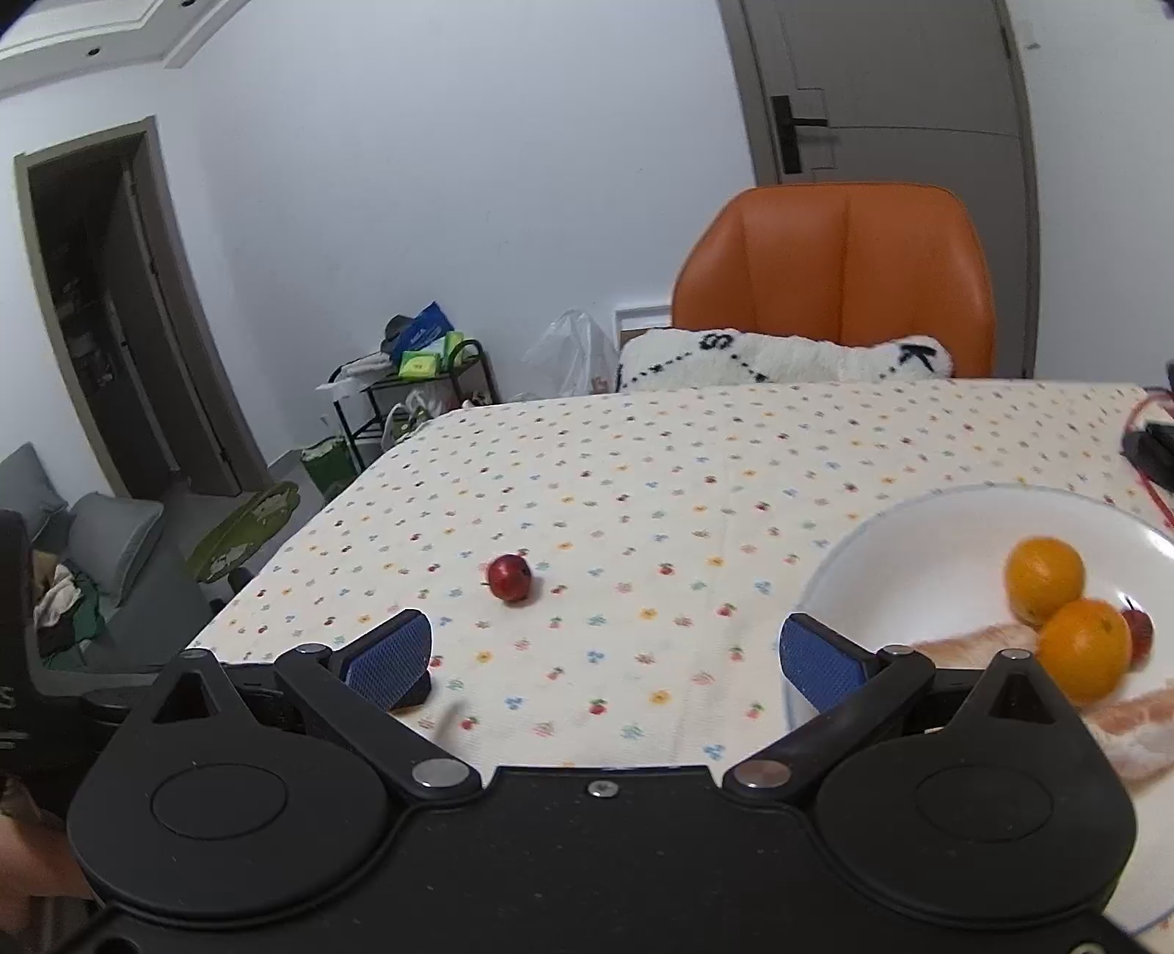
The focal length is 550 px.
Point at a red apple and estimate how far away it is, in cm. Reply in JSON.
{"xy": [507, 577], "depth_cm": 27.0}
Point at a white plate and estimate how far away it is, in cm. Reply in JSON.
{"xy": [919, 574], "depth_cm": 20.3}
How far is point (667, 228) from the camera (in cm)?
150.5
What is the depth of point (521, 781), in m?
0.056
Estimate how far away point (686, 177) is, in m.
1.402
